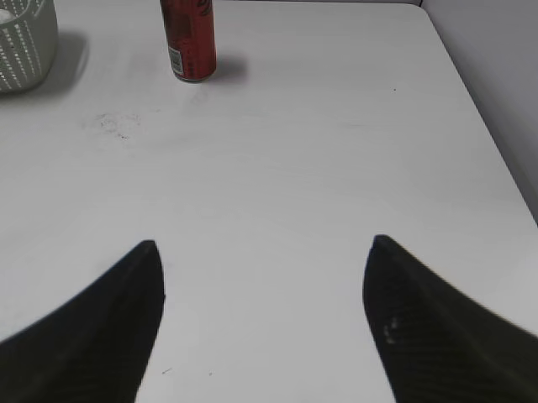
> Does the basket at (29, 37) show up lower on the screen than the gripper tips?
No.
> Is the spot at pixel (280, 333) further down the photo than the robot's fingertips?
Yes.
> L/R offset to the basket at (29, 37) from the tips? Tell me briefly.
Around 24.1 cm to the left.
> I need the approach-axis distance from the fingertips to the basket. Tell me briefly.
Close to 36.7 cm.
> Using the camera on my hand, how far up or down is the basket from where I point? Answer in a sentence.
You need 3.5 cm up.
